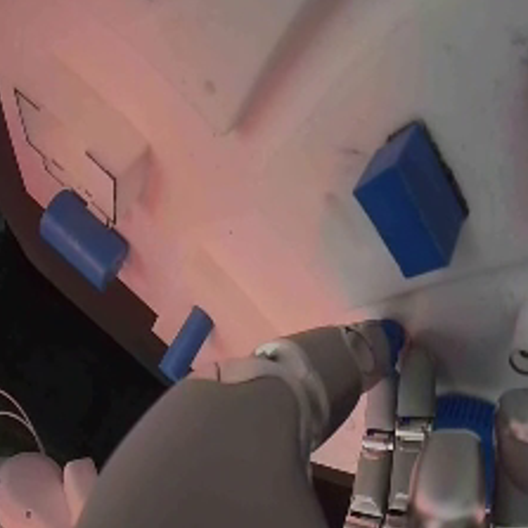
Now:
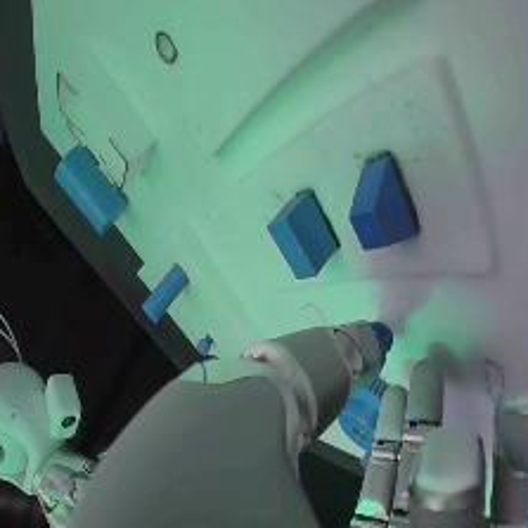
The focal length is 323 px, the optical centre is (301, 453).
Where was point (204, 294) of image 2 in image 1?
[234, 335]
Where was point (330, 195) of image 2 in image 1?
[441, 130]
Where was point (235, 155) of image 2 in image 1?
[264, 118]
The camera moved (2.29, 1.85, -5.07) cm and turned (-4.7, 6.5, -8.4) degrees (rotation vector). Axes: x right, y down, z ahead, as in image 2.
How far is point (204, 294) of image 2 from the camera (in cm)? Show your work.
Match in image 1: (234, 335)
Lens distortion: too large to triangulate
Depth: about 23.6 cm
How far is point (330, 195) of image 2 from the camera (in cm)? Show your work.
Match in image 1: (441, 130)
Lens distortion: too large to triangulate
Depth: about 10.3 cm
